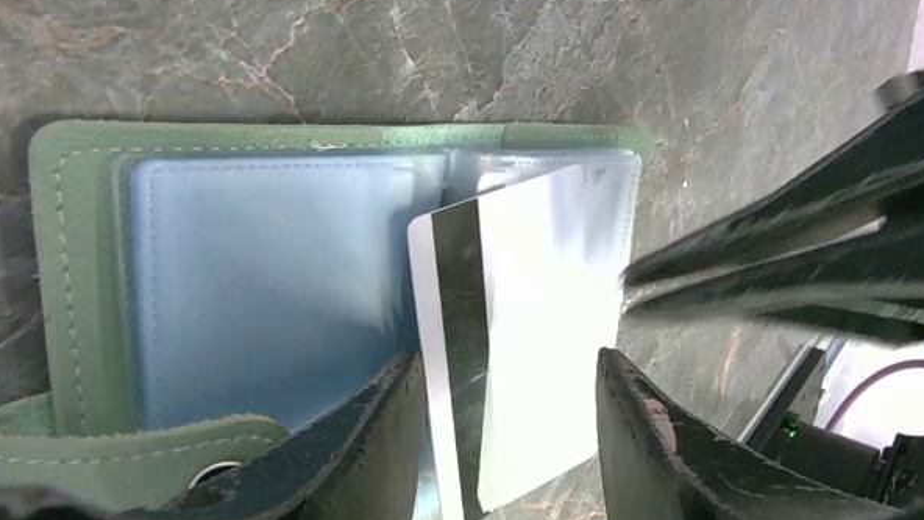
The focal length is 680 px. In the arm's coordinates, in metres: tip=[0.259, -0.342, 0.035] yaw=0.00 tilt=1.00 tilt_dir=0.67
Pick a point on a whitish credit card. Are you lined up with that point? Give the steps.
Whitish credit card: pixel (529, 324)
Where the gripper would land, going straight down: (462, 346)
Offset right in the picture ≈ 0.022 m
Offset up in the picture ≈ -0.001 m
Picture right, in the arm's axes = (cos(yaw), sin(yaw)) = (cos(0.00), sin(0.00)) = (1.000, 0.000)
Picture up, in the arm's axes = (-sin(yaw), cos(yaw)) = (0.000, 1.000)
Move = offset right · picture right + offset up · picture up = 0.022 · (1.000, 0.000) + (-0.001) · (0.000, 1.000) = (0.022, -0.001) m
New position = tip + move = (0.259, -0.342) + (0.022, -0.001) = (0.281, -0.343) m
Distance to move = √(0.022² + (-0.001)²) = 0.022 m
Lined up (within 0.02 m)? 0.022 ≥ 0.02, so no
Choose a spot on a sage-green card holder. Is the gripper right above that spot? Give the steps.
Sage-green card holder: pixel (63, 261)
Where the gripper would land, going straight down: (462, 346)
Offset right in the picture ≈ -0.073 m
Offset up in the picture ≈ 0.036 m
Picture right, in the arm's axes = (cos(yaw), sin(yaw)) = (cos(0.00), sin(0.00)) = (1.000, 0.000)
Picture up, in the arm's axes = (-sin(yaw), cos(yaw)) = (0.000, 1.000)
Move = offset right · picture right + offset up · picture up = -0.073 · (1.000, 0.000) + 0.036 · (0.000, 1.000) = (-0.073, 0.036) m
New position = tip + move = (0.259, -0.342) + (-0.073, 0.036) = (0.186, -0.306) m
Distance to move = √((-0.073)² + 0.036²) = 0.081 m
Lined up (within 0.02 m)? 0.081 ≥ 0.02, so no
